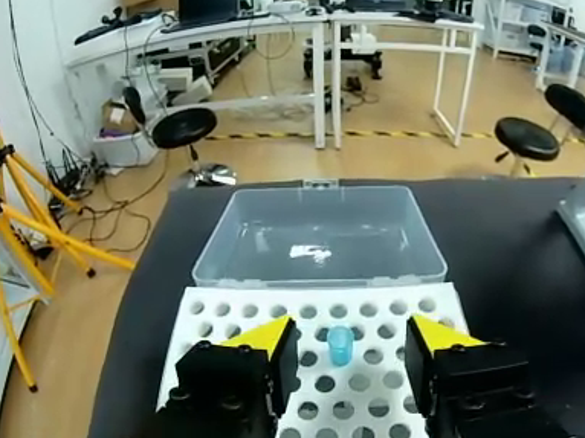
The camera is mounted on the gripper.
Point [472, 2] is more remote from the camera than point [394, 55] by 2.0 feet.
Comparing point [74, 222] and point [318, 37], the smaller distance from the camera belongs to point [318, 37].
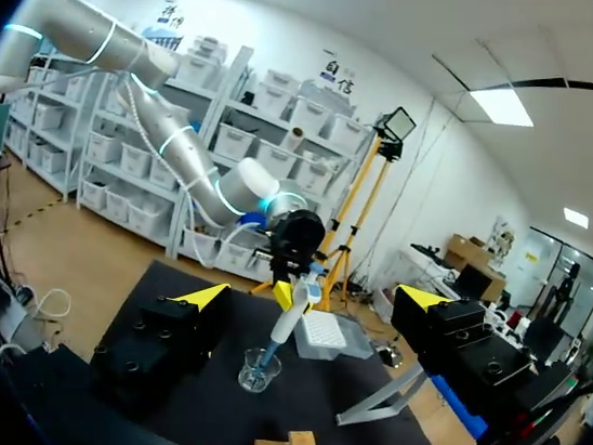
Point [434, 230] is more remote from the camera than the pipette @ [290, 322] by 7.9 feet.
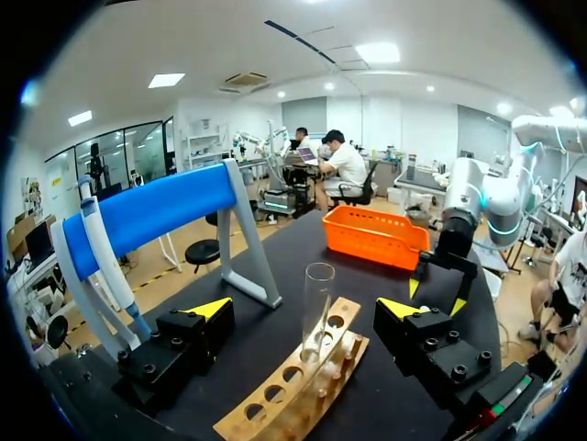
Point [284, 115] is more remote from the camera than point [379, 221] by 16.5 feet.
